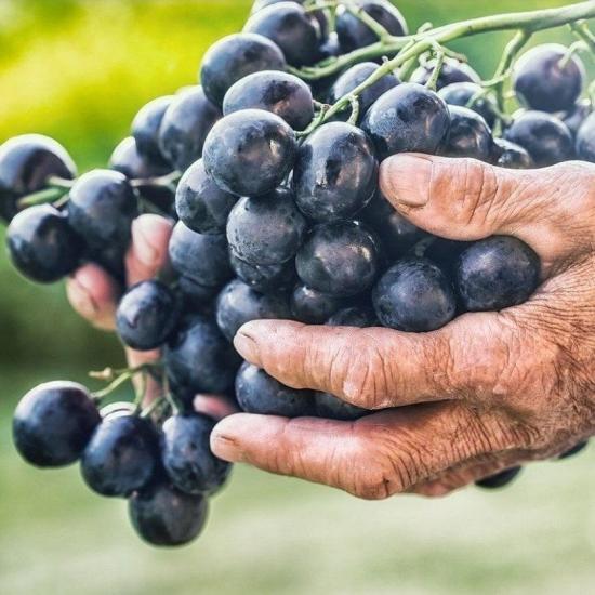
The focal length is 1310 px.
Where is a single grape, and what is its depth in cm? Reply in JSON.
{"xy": [334, 173], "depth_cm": 33.3}
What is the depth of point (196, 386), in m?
0.40
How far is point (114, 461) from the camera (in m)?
0.40
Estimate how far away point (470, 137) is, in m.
0.36
